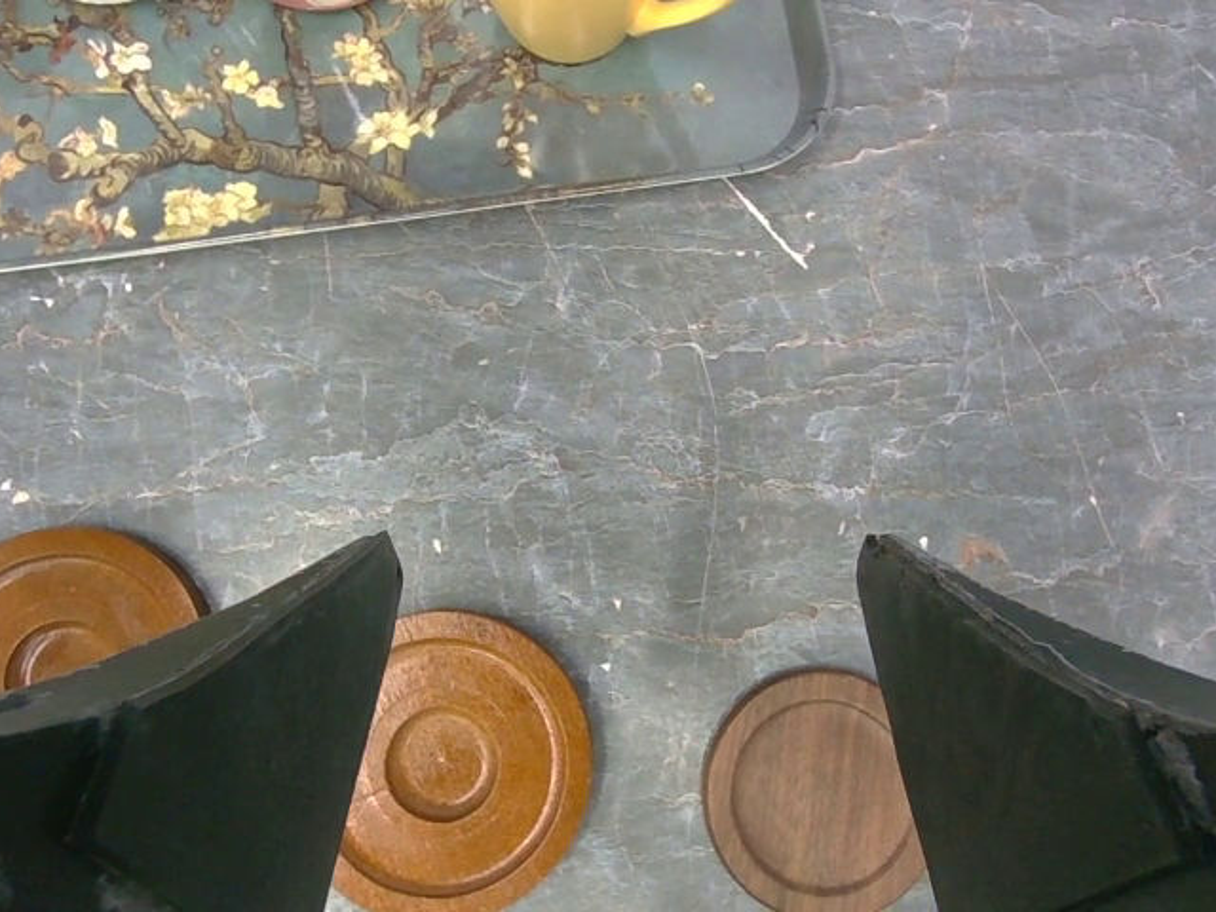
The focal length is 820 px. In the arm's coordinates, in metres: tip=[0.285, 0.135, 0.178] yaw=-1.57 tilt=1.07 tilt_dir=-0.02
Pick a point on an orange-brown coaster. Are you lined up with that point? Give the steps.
Orange-brown coaster: at (468, 808)
Going straight down, the gripper lands at: (616, 583)
Error right in the image ≈ -0.053 m
Error up in the image ≈ -0.081 m
Image right, in the arm's axes = (cos(yaw), sin(yaw)) = (cos(-1.57), sin(-1.57)) = (0.001, -1.000)
Image up, in the arm's axes = (-sin(yaw), cos(yaw)) = (1.000, 0.001)
Move = error right · image right + error up · image up = -0.053 · (0.001, -1.000) + (-0.081) · (1.000, 0.001) = (-0.081, 0.053) m
Target = tip + move = (0.285, 0.135) + (-0.081, 0.053) = (0.204, 0.188) m
Distance to move = √((-0.081)² + 0.053²) = 0.097 m
Lined up (within 0.02 m)? 0.097 ≥ 0.02, so no
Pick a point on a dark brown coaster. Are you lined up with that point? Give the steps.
Dark brown coaster: at (71, 593)
Going straight down, the gripper lands at: (616, 583)
Error right in the image ≈ -0.201 m
Error up in the image ≈ -0.005 m
Image right, in the arm's axes = (cos(yaw), sin(yaw)) = (cos(-1.57), sin(-1.57)) = (0.001, -1.000)
Image up, in the arm's axes = (-sin(yaw), cos(yaw)) = (1.000, 0.001)
Move = error right · image right + error up · image up = -0.201 · (0.001, -1.000) + (-0.005) · (1.000, 0.001) = (-0.005, 0.201) m
Target = tip + move = (0.285, 0.135) + (-0.005, 0.201) = (0.280, 0.336) m
Distance to move = √((-0.005)² + 0.201²) = 0.201 m
Lined up (within 0.02 m)? 0.201 ≥ 0.02, so no
